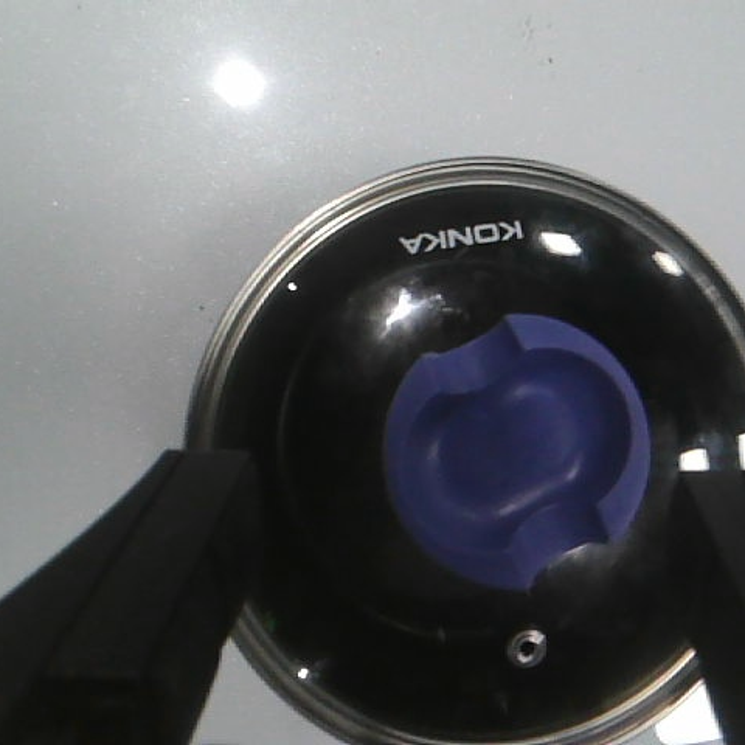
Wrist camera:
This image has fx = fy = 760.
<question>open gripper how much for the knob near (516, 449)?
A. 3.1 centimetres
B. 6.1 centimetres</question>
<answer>B.</answer>
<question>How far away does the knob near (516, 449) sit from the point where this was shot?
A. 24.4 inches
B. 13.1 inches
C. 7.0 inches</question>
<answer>C.</answer>
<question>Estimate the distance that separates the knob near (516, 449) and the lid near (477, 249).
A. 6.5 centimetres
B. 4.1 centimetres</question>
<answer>A.</answer>
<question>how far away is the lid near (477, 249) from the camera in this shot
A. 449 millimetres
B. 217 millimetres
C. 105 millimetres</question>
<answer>B.</answer>
